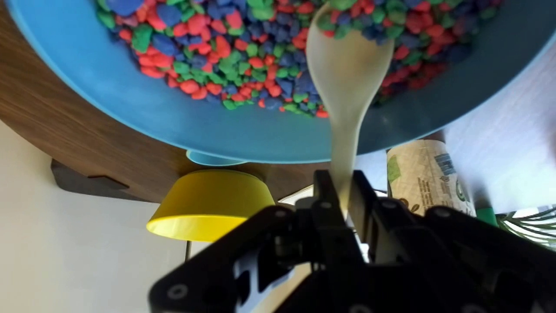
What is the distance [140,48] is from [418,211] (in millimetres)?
256

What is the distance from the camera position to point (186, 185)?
1.234 ft

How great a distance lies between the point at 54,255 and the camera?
4.850 ft

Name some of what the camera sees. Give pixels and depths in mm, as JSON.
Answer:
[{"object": "short white plastic spoon", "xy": [346, 87], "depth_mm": 146}]

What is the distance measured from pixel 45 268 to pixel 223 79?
5.678 feet

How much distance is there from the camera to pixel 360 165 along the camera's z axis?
15.33 inches

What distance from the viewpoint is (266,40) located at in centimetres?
14.8

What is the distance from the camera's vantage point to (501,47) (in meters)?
0.121

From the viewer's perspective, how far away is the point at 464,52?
0.135m

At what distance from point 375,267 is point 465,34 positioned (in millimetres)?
100

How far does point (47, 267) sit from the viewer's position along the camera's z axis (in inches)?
57.10

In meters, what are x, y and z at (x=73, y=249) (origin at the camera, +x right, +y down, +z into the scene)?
(-0.988, 0.437, 1.522)

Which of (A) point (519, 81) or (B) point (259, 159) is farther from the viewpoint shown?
(A) point (519, 81)

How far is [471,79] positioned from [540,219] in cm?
93.0

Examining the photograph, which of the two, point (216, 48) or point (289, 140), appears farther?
point (289, 140)

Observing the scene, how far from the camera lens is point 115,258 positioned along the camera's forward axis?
1.597 meters

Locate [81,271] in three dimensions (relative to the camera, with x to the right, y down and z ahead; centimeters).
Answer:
(-94.1, 53.7, 151.1)

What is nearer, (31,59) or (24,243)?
(31,59)
